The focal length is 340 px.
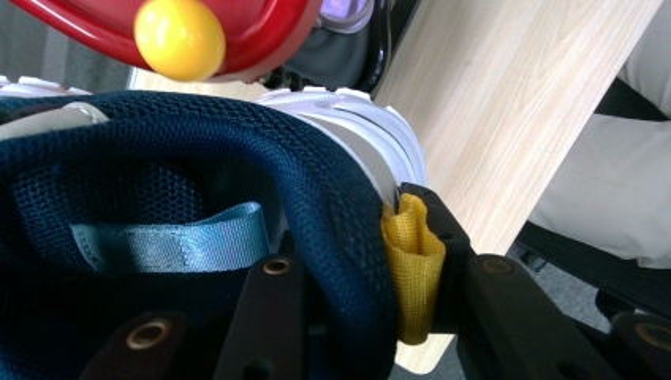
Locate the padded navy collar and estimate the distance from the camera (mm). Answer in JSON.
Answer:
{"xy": [333, 197], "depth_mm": 79}

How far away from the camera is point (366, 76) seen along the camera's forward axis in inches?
13.59

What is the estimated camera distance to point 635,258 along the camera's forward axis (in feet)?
1.68

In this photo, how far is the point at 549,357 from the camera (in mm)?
50

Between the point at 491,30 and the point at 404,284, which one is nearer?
the point at 404,284

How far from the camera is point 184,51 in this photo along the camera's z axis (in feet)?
0.41

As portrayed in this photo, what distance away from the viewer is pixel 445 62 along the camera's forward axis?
42.1 cm

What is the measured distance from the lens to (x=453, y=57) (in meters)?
0.42

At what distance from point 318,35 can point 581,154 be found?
1.344 ft

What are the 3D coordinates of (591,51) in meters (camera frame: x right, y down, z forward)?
(0.287, -0.156, 0.382)

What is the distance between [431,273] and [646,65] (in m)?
0.59

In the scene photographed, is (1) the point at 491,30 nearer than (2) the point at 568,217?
Yes

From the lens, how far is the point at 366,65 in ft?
1.13

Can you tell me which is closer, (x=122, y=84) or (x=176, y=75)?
(x=176, y=75)

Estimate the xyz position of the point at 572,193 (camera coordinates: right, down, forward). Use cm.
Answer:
(33.5, 0.5, 48.4)

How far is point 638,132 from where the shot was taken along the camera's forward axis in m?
0.48

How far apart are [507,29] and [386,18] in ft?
0.55

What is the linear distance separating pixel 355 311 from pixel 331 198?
2.5cm
